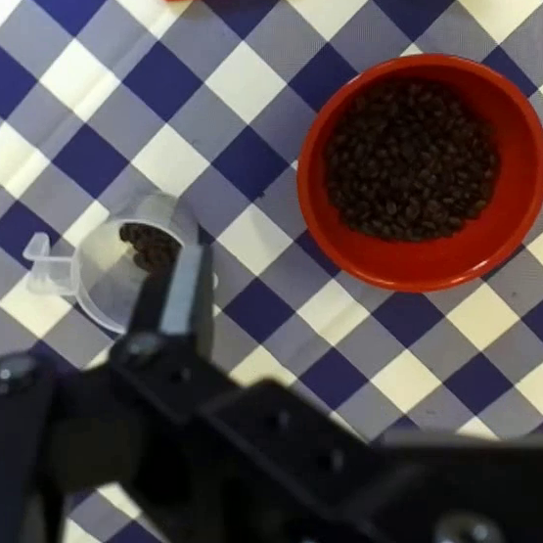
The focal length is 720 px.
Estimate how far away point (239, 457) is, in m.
0.088
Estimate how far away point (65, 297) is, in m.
0.566
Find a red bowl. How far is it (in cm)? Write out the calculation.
Location: (429, 265)
Edges: (360, 278), (486, 66)
Size in the image = sqrt((486 - 360)**2 + (278 - 66)**2) = 247 px
Physical size ~ 16.5 cm
Depth = focal length * physical size / size in the image = 720 * 16.5 / 247 = 48.1 cm
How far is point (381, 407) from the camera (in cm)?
59.3
